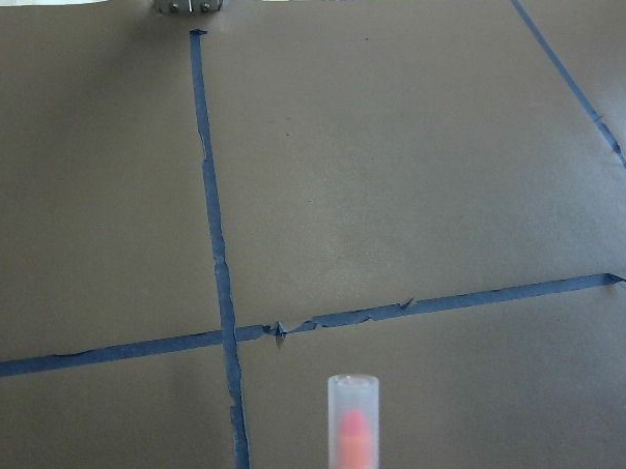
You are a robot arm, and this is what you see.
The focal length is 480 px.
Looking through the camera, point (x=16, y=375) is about 30.4 centimetres away.
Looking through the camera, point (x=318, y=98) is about 47.6 centimetres away.
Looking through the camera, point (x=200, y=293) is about 34.7 centimetres away.
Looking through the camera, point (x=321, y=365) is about 32.5 centimetres away.
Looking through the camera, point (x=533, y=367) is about 33.8 centimetres away.
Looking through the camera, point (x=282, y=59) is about 50.4 centimetres away.
